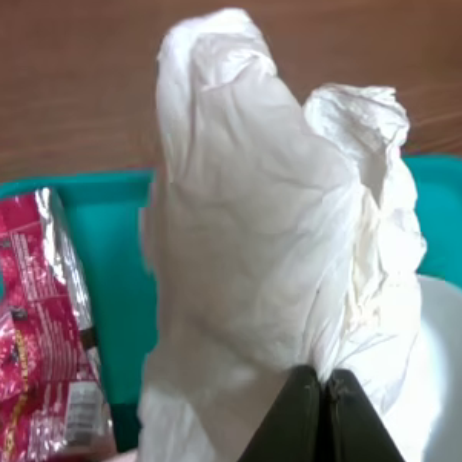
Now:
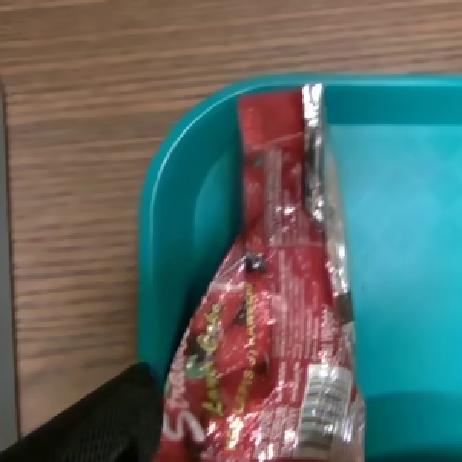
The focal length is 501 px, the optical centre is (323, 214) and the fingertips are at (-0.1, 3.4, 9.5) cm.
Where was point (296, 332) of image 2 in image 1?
[60, 361]
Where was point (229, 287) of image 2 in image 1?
[1, 334]
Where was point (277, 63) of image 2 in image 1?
[40, 165]
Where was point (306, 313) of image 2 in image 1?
[66, 346]
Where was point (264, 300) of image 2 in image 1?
[32, 340]
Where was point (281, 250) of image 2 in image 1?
[38, 303]
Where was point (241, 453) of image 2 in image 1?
[16, 457]
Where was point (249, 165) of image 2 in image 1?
out of view
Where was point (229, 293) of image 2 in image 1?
[2, 338]
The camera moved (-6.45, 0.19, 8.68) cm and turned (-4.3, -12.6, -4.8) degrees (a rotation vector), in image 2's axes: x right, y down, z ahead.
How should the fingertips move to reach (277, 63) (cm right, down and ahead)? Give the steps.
In image 1: (40, 165)
Lens distortion: small
With the camera's turn undone = (40, 165) rotated by (4.3, 12.6, 4.8) degrees = (175, 115)
Disparity in x = 175 - 277 = -102 px
Pixels from centre = 175 - 323 = -148 px
Depth = (focal length * move right - pixels from centre * move ahead) / disparity = (501 * (-6.45) - (-148) * 8.68) / (-102) = (-3231.45 - (-1284.64)) / (-102) = -1946.81 / (-102) = 19.1 cm
Right of the camera = (x - centre x) * depth / focal length = (277 - 323) * 19.1 / 501 = -1.8 cm
Down from the camera = (y - centre y) * depth / focal length = (63 - 214) * 19.1 / 501 = -5.8 cm
Offset = (right, down, depth) - fingertips = (-1.8, -5.8, 19.1) - (-0.1, 3.4, 9.5) = (-1.7, -9.2, 9.6) cm
If I closed now, would that point be between the fingertips? no
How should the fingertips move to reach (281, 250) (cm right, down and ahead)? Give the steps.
In image 1: (38, 303)
Lens distortion: small
With the camera's turn undone = (38, 303) rotated by (4.3, 12.6, 4.8) degrees = (167, 241)
Disparity in x = 167 - 281 = -114 px
Pixels from centre = 167 - 323 = -156 px
Depth = (focal length * move right - pixels from centre * move ahead) / disparity = (501 * (-6.45) - (-156) * 8.68) / (-114) = (-3231.45 - (-1354.08)) / (-114) = -1877.37 / (-114) = 16.5 cm
Right of the camera = (x - centre x) * depth / focal length = (281 - 323) * 16.5 / 501 = -1.4 cm
Down from the camera = (y - centre y) * depth / focal length = (250 - 214) * 16.5 / 501 = 1.2 cm
Offset = (right, down, depth) - fingertips = (-1.4, 1.2, 16.5) - (-0.1, 3.4, 9.5) = (-1.3, -2.2, 7.0) cm
If I closed now, would that point be between the fingertips? no
